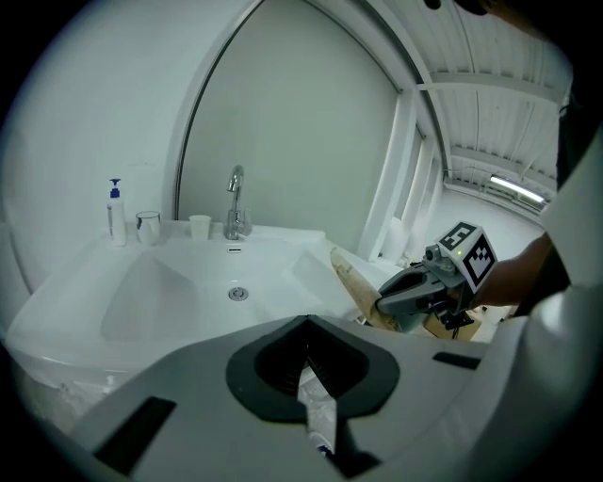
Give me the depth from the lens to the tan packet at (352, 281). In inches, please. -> Close to 7.8 in.
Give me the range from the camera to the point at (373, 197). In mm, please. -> It's about 1351 mm away.
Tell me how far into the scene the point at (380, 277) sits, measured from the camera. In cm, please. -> Somewhere near 50.8 cm.
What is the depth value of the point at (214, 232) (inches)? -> Looks like 19.4 in.
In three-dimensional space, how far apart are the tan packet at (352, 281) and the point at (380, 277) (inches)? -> ~15.3 in
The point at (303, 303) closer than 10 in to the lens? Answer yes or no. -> no
